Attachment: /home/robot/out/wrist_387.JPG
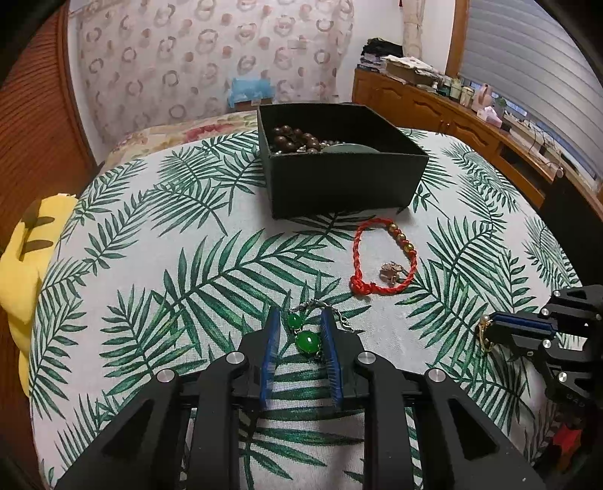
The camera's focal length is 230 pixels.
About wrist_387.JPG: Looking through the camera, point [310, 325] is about 0.129m away.
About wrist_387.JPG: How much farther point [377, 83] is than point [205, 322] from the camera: 1.342m.
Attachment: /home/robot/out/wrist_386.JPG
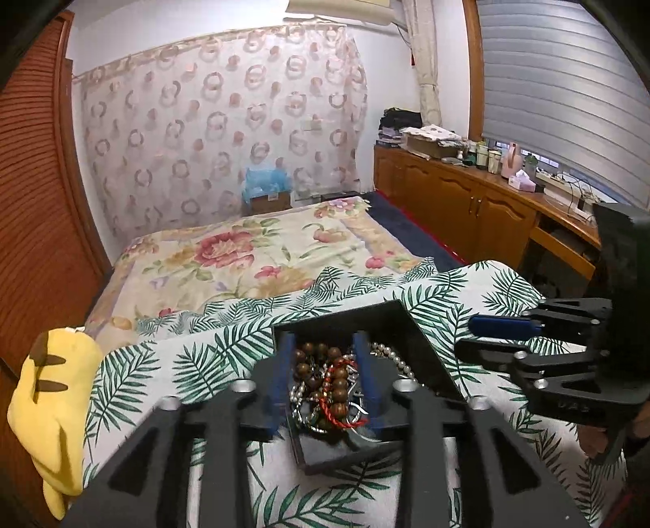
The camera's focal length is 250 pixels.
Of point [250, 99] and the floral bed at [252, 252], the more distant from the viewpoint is point [250, 99].
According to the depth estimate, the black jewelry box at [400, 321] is 0.239m from the camera.
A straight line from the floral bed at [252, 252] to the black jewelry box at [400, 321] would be 0.851m long.
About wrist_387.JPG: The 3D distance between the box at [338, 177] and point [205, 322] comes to 0.130m.
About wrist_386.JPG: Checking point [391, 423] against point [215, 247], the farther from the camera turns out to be point [215, 247].
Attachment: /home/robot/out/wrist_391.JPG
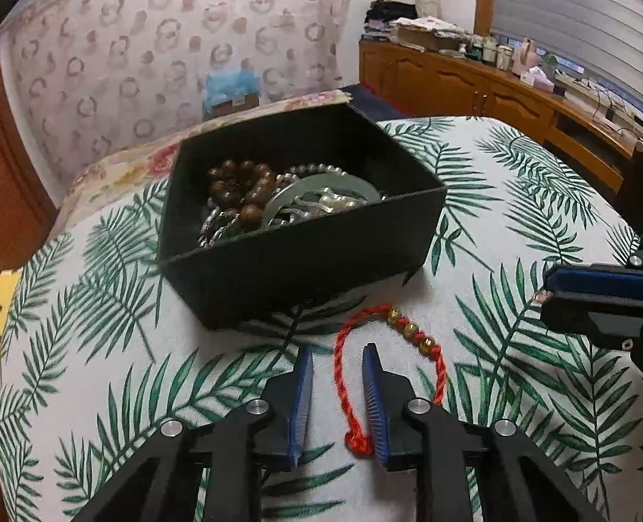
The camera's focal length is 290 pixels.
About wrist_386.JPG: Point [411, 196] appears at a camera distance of 1.766m.
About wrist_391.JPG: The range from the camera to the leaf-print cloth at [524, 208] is 0.195m.
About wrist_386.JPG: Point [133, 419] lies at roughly 0.176m from the camera.
